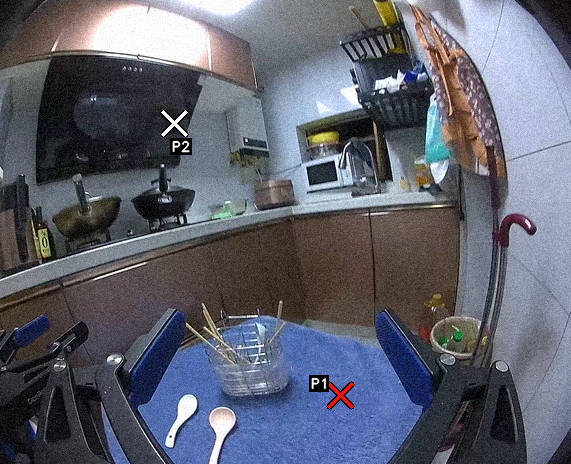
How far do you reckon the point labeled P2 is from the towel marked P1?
1.351 metres
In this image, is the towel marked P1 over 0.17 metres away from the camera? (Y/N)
Y
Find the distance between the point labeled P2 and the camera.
1.038 metres
